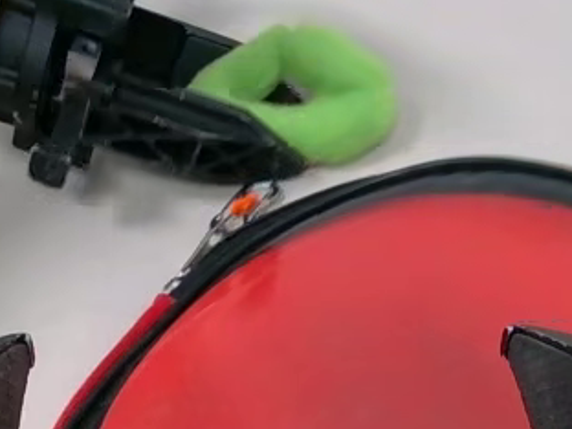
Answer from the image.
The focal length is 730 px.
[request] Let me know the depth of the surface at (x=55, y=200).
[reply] about 0.279 metres
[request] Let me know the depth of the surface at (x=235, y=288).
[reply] about 0.209 metres
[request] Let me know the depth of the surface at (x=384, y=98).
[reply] about 0.272 metres
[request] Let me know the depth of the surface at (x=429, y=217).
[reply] about 0.222 metres
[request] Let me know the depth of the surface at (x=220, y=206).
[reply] about 0.268 metres
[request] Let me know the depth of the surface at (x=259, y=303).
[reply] about 0.205 metres
